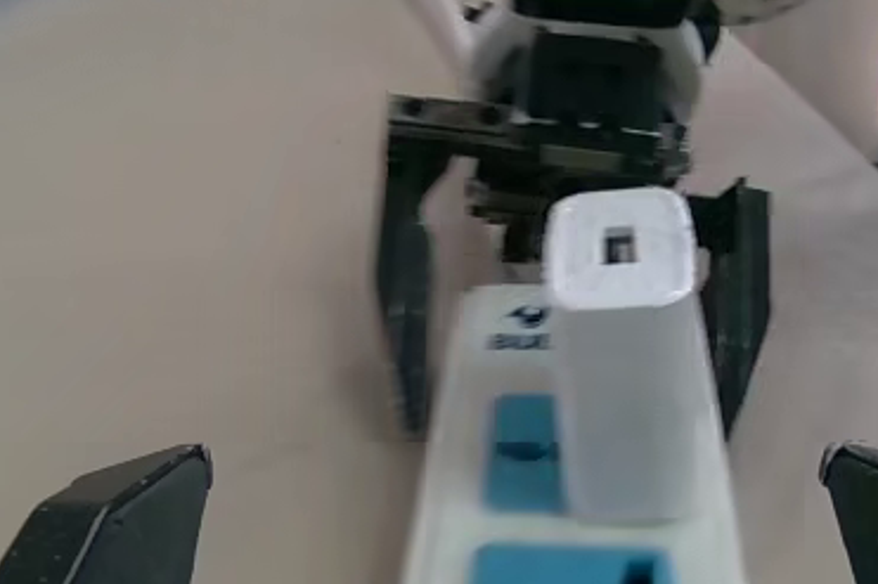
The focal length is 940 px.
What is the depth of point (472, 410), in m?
0.19
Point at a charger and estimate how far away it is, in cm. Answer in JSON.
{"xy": [630, 370], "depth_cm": 14.9}
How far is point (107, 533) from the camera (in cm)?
7.7
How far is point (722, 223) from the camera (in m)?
0.23
